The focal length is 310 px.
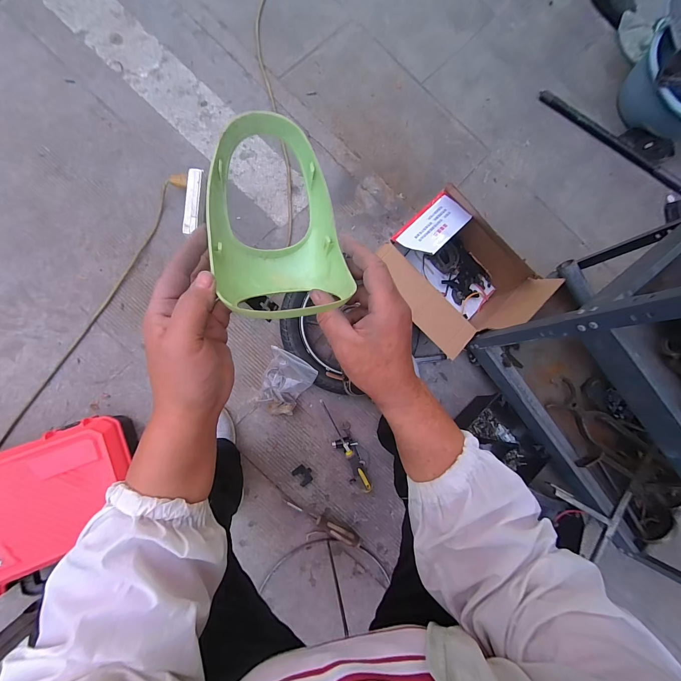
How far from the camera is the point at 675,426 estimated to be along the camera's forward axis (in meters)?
0.461

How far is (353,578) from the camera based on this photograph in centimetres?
77.4

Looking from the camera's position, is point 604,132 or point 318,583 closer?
point 318,583

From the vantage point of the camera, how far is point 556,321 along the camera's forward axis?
53.7cm

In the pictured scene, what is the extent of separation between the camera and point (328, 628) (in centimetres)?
74.4

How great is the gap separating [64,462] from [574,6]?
6.775ft

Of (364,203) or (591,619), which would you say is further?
(364,203)

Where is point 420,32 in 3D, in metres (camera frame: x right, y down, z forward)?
(0.262, -1.009, 1.010)

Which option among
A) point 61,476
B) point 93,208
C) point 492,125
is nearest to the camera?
point 61,476

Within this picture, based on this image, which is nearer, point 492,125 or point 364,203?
point 364,203

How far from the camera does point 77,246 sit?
2.568 ft

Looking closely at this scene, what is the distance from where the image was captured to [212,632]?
31.2cm

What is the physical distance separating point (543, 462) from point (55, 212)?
1.404 metres

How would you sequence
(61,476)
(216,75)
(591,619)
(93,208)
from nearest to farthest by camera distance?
(591,619) → (61,476) → (93,208) → (216,75)

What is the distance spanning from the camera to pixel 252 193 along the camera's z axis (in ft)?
2.825

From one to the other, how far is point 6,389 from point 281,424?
65.2 centimetres

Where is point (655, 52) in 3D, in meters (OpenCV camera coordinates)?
(0.944, -0.862, 0.924)

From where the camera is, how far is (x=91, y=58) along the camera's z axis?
0.834 metres

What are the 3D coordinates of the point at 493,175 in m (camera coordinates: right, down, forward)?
(0.488, -0.526, 0.980)

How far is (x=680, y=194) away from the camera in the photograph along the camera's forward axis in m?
1.037

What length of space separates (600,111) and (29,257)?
5.786 feet

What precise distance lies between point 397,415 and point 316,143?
0.904 m

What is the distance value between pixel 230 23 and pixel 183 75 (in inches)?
8.76
